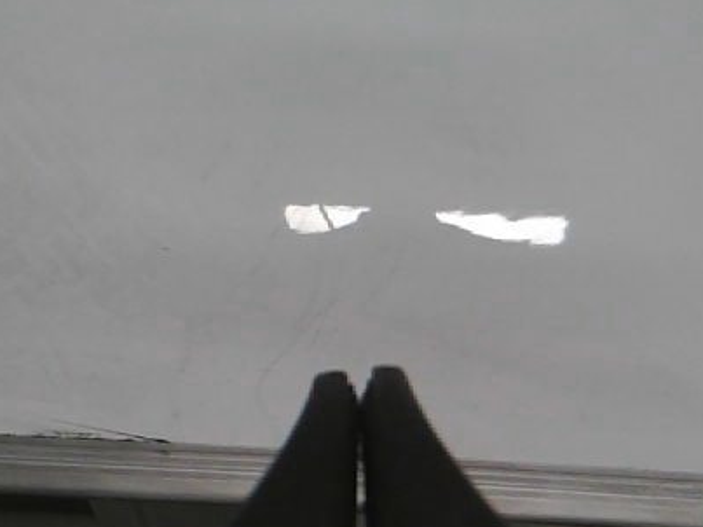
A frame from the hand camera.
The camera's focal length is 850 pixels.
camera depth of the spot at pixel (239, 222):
29 cm
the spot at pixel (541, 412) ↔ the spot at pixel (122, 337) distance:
15 cm
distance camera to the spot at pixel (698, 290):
29 cm
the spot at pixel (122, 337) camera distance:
30 cm
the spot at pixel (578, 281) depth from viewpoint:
29 cm
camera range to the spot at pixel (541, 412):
30 cm
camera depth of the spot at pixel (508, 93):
28 cm
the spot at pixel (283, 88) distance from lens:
29 cm
